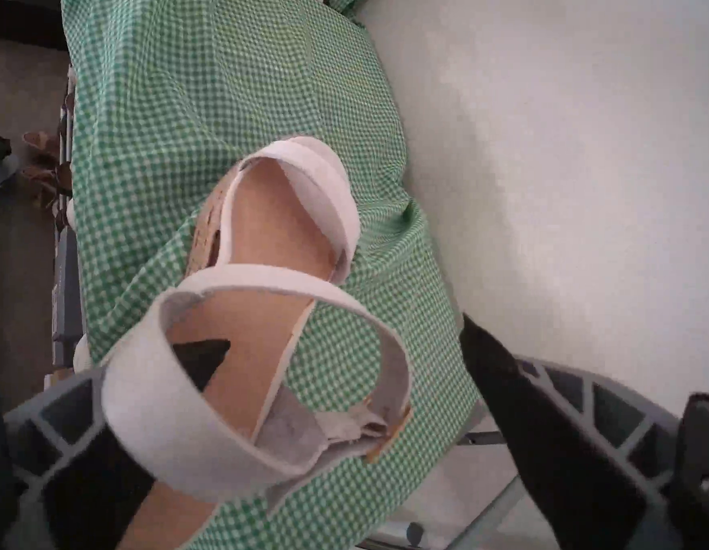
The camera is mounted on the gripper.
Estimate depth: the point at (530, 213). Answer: 0.395 meters
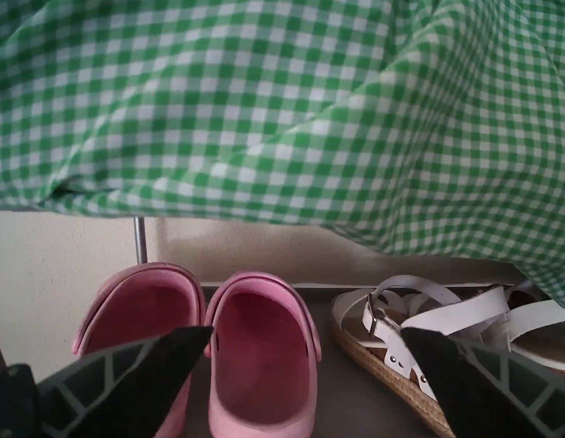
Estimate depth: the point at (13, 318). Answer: 0.434 meters
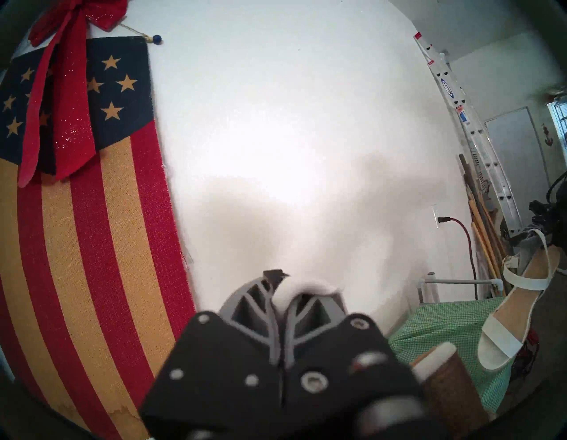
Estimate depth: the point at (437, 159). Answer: 1.177 meters
